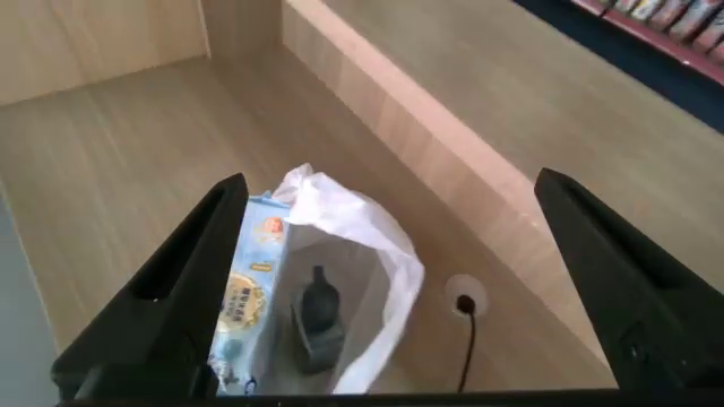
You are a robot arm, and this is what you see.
Can you tell me whether the point at <302, 253> or the point at <97, 42> is closer to the camera? Answer: point at <302, 253>
How far is the point at <444, 327> from where the picture was taken (inches)? Answer: 17.7
How much distance separates the camera from the point at <388, 200> (inches)? Answer: 20.9
Kindly provide the distance between the point at <310, 259> and the point at <72, 144>. In inches, please. Answer: 14.8
Give me the range from the camera to the point at <310, 259>. In inches, please. Answer: 17.6
Does the point at <72, 144> sit beyond the 10 inches mark from the camera? Answer: yes
